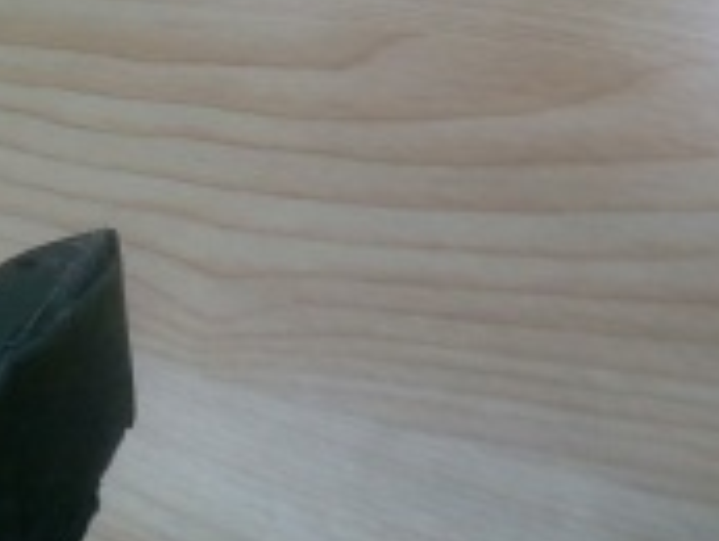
Operator: Camera-wise, the surface at (671, 310) or the surface at (130, 297), which is closer?
Robot: the surface at (671, 310)
Operator: depth of the surface at (617, 135) relative to the surface at (201, 455), how much more
Measure in centimetres.
Robot: approximately 2.1 cm
Operator: How much distance lies between the surface at (671, 310) and the surface at (687, 126), point to point? Measure in centimetres.
Robot: approximately 4.0 cm
